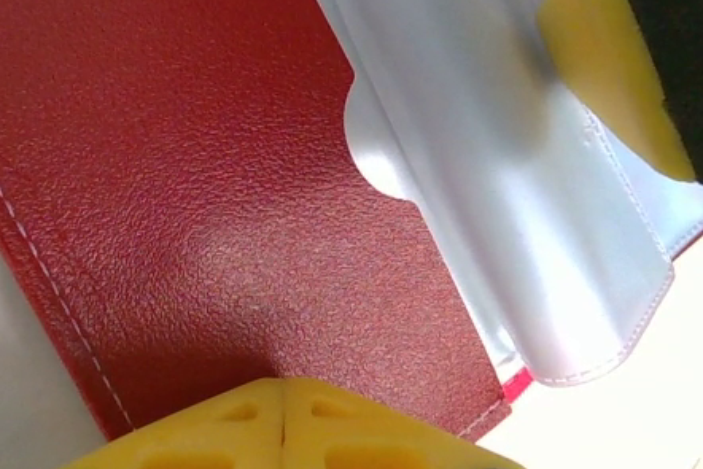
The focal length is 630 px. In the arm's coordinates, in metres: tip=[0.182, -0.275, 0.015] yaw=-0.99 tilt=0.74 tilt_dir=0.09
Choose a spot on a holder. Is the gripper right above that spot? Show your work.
Holder: pixel (147, 147)
Spot straight below the gripper: (284, 409)
Gap right in the picture ≈ -0.023 m
Gap up in the picture ≈ 0.038 m
Picture right, in the arm's axes = (cos(yaw), sin(yaw)) = (cos(-0.99), sin(-0.99)) = (0.549, -0.836)
Picture up, in the arm's axes = (-sin(yaw), cos(yaw)) = (0.836, 0.549)
Move = gap right · picture right + gap up · picture up = -0.023 · (0.549, -0.836) + 0.038 · (0.836, 0.549) = (0.019, 0.040) m
Goal = tip + move = (0.182, -0.275) + (0.019, 0.040) = (0.201, -0.235) m
Distance to move = √(0.019² + 0.040²) = 0.044 m
Lined up (within 0.02 m)? 0.044 ≥ 0.02, so no
